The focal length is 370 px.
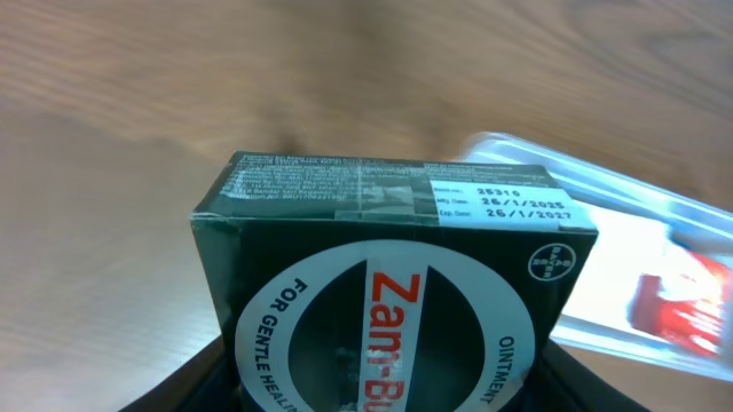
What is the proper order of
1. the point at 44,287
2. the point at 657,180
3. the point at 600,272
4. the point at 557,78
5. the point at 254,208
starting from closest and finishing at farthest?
the point at 254,208 < the point at 44,287 < the point at 600,272 < the point at 557,78 < the point at 657,180

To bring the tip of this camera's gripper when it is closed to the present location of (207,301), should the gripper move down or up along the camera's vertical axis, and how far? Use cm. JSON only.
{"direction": "down", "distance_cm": 4.4}

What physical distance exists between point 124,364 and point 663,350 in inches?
18.19

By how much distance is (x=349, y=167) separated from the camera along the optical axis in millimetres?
75

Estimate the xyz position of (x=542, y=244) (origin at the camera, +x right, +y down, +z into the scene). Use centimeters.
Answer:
(2.8, 0.6, 6.0)

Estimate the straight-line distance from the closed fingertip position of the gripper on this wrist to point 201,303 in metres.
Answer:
0.254

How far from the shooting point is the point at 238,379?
0.080 meters

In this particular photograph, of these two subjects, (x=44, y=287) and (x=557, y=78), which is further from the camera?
(x=557, y=78)

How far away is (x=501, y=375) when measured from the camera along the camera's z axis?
76mm

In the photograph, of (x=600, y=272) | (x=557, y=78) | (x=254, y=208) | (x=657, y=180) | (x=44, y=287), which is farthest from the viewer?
(x=657, y=180)

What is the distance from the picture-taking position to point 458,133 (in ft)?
1.191

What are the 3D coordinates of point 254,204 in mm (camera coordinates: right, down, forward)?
(-19, 0, 62)

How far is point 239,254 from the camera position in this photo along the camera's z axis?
61mm

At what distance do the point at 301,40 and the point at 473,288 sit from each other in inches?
12.69

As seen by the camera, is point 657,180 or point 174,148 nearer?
point 174,148

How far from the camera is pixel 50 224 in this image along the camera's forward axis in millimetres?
282

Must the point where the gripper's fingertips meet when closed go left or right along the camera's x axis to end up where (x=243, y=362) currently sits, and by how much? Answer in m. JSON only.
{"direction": "left", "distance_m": 0.024}

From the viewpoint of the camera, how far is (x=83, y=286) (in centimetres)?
28.6

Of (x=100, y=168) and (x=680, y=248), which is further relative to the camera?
(x=680, y=248)

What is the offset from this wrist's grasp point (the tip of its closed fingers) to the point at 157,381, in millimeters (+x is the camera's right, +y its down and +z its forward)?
(-169, 106, 200)

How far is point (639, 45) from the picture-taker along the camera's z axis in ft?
1.375

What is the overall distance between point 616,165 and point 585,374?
1.376 feet

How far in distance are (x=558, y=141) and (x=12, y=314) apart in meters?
0.502

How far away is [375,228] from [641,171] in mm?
469

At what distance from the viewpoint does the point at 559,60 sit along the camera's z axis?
393 millimetres

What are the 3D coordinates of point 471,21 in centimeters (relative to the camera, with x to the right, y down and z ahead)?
(10.2, -18.6, 37.0)

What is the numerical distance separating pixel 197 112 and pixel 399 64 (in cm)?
18.5
